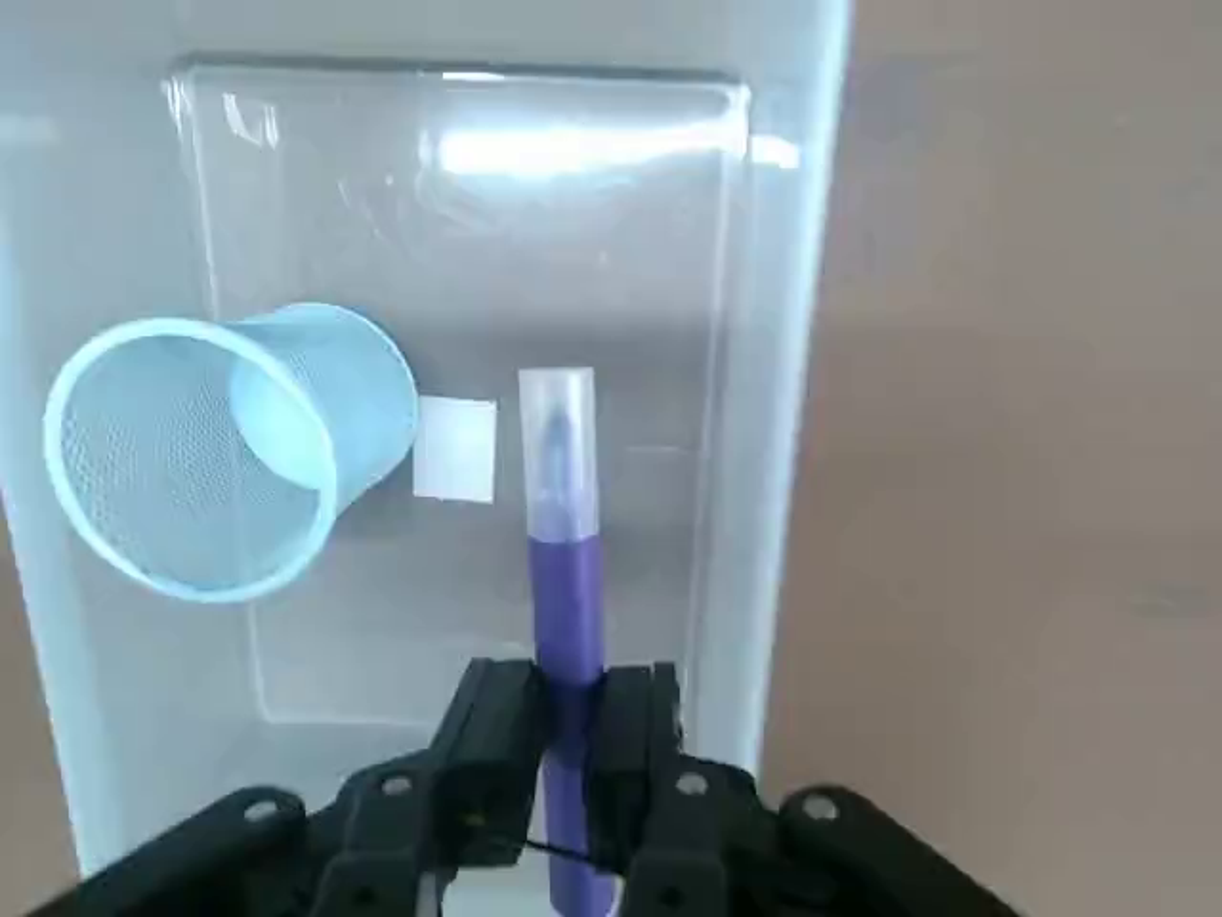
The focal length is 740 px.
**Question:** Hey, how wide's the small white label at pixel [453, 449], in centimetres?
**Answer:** 3.5 cm

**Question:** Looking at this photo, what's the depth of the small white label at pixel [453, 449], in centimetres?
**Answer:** 32.1 cm

